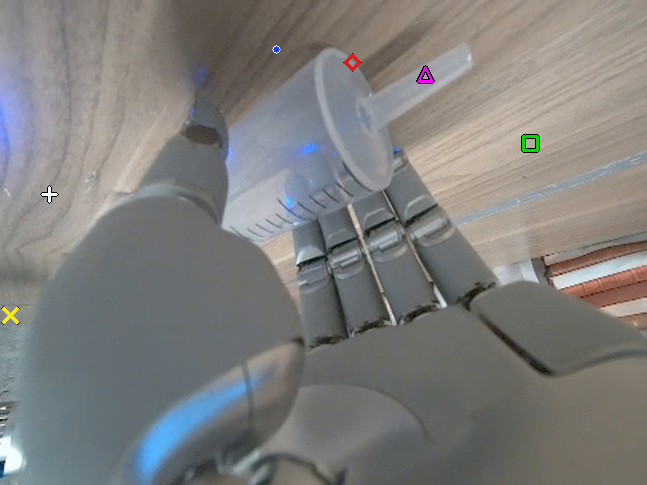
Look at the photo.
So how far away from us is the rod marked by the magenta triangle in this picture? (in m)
0.116 metres
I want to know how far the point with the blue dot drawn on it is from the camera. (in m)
0.111 metres
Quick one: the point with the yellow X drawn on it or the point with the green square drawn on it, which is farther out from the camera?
the point with the yellow X drawn on it
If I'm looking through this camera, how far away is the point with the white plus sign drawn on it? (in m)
0.186 metres
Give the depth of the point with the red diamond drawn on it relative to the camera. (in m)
0.110 metres
